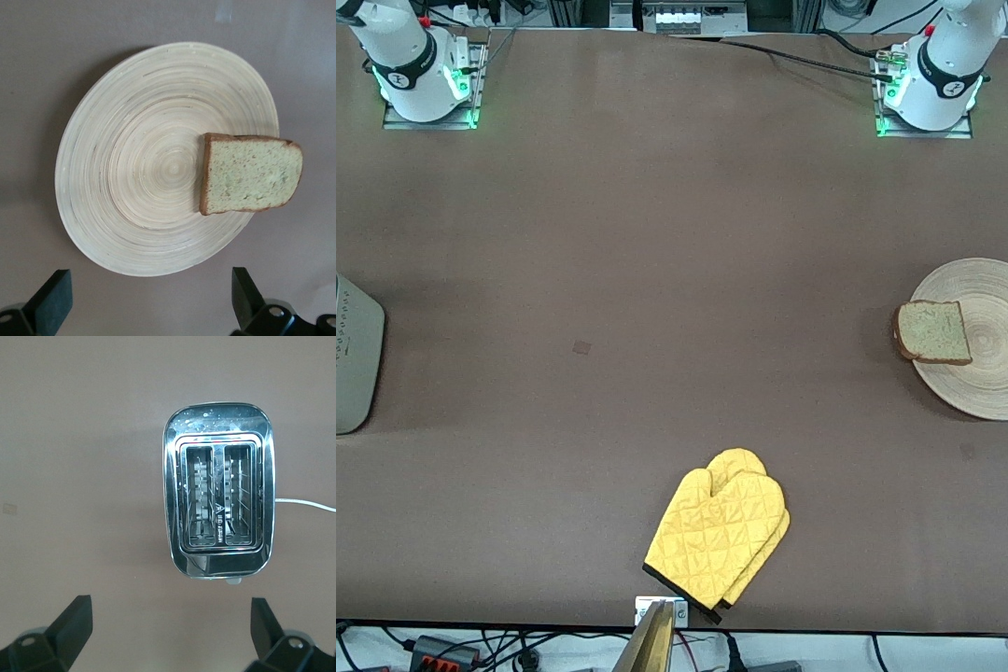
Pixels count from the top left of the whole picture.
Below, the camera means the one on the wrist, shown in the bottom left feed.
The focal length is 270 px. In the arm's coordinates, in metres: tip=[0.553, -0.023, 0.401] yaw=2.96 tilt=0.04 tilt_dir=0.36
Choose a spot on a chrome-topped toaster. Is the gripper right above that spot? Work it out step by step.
Chrome-topped toaster: at (217, 501)
Going straight down, the gripper lands at: (188, 525)
Error right in the image ≈ 0.042 m
Error up in the image ≈ 0.035 m
Image right, in the arm's axes = (cos(yaw), sin(yaw)) = (cos(2.96), sin(2.96)) = (-0.984, 0.181)
Image up, in the arm's axes = (-sin(yaw), cos(yaw)) = (-0.181, -0.984)
Move = error right × image right + error up × image up = 0.042 × (-0.984, 0.181) + 0.035 × (-0.181, -0.984) = (-0.048, -0.027) m
Goal = tip + move = (0.553, -0.023) + (-0.048, -0.027) = (0.505, -0.050) m
Distance to move = √((-0.048)² + (-0.027)²) = 0.055 m
Lined up (within 0.02 m)? 0.055 ≥ 0.02, so no
